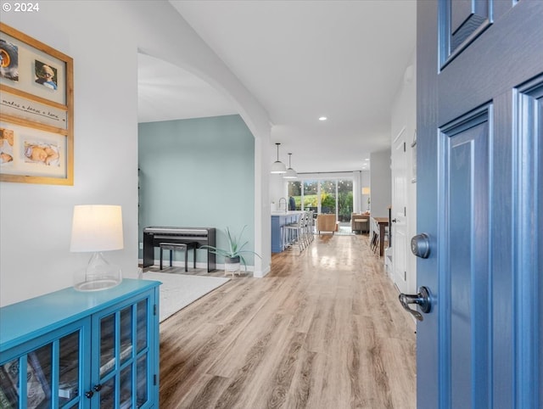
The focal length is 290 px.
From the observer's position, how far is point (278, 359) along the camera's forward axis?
2.20 meters

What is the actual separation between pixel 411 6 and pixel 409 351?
270 centimetres

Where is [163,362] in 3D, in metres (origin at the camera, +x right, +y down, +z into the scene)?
(-0.79, 1.16, 2.15)

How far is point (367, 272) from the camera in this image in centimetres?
496

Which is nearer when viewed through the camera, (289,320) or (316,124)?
(289,320)

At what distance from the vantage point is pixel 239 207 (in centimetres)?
507

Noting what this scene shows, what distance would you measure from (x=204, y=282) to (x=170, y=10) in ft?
10.9

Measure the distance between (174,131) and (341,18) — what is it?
379cm

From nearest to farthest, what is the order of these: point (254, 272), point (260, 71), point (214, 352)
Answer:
point (214, 352)
point (260, 71)
point (254, 272)

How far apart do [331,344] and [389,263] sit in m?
2.74

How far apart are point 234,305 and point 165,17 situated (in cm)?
284

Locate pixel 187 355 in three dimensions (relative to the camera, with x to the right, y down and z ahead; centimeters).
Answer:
(-64, 115, 226)

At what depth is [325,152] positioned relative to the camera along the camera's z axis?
29.1 feet

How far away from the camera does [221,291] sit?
3.92m

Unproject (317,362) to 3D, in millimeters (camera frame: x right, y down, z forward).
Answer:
(338, 1157, 2150)

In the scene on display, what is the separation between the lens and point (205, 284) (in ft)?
13.8

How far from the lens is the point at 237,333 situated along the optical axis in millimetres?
2629

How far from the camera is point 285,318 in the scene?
298cm

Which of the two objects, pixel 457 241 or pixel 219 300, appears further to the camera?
pixel 219 300

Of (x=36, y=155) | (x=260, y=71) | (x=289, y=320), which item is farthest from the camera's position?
(x=260, y=71)

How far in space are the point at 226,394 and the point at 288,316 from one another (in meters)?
1.33

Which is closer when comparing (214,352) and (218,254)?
(214,352)

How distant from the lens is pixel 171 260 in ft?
17.7
